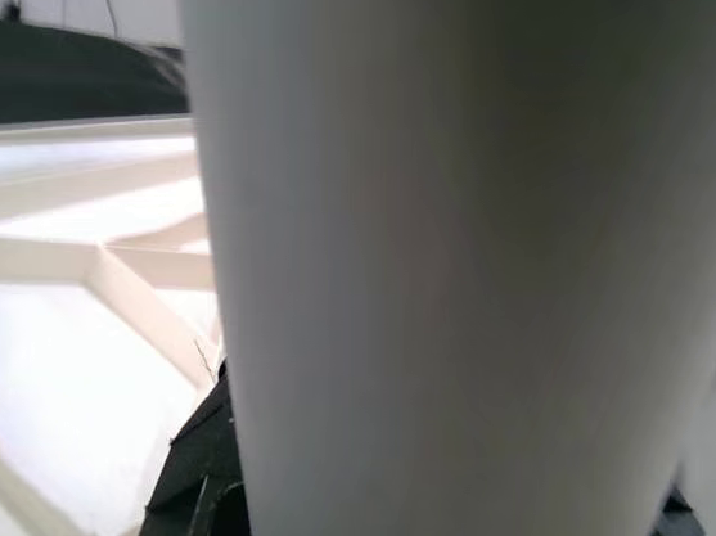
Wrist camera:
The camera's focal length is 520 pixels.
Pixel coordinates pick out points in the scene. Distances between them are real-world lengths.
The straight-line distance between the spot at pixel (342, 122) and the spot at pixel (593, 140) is 0.02 m.
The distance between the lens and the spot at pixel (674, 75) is 0.04 m.
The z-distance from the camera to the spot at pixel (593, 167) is 0.04 m.
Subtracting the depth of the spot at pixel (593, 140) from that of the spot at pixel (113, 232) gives 0.33 m.
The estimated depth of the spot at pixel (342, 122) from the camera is 0.04 m.
